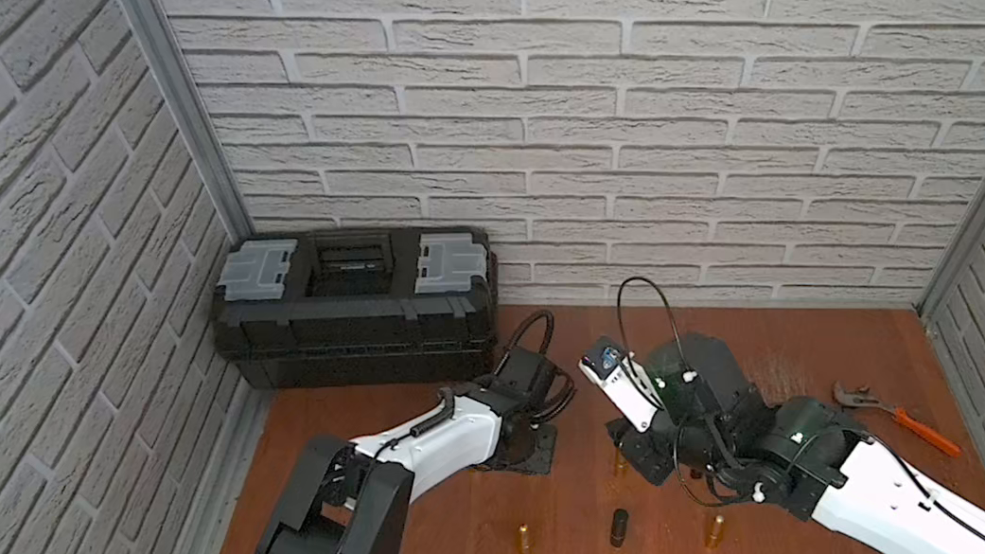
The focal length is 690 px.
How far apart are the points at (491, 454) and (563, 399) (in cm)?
17.2
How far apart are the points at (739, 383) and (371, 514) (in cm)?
30.3
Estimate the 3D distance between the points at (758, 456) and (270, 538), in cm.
38.0
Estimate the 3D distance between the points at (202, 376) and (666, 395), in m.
0.802
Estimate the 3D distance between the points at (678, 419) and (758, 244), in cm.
71.4
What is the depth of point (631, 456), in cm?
65.0
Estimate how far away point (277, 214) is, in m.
1.126
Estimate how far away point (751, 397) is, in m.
0.550
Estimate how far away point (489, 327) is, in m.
1.032
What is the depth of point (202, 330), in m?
1.036
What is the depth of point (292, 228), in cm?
117.6
